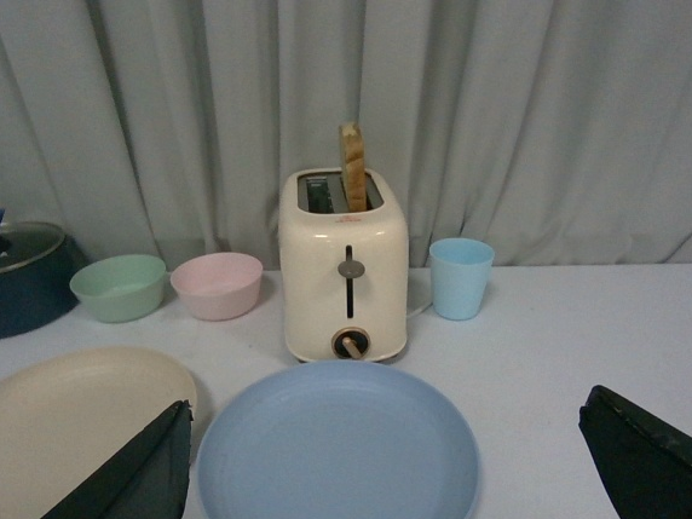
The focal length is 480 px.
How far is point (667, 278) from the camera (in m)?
0.69
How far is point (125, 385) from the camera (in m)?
0.51
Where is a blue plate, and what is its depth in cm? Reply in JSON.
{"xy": [338, 466], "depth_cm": 40.9}
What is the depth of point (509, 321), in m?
0.61
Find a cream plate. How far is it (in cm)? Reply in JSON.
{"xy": [50, 430], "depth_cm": 45.3}
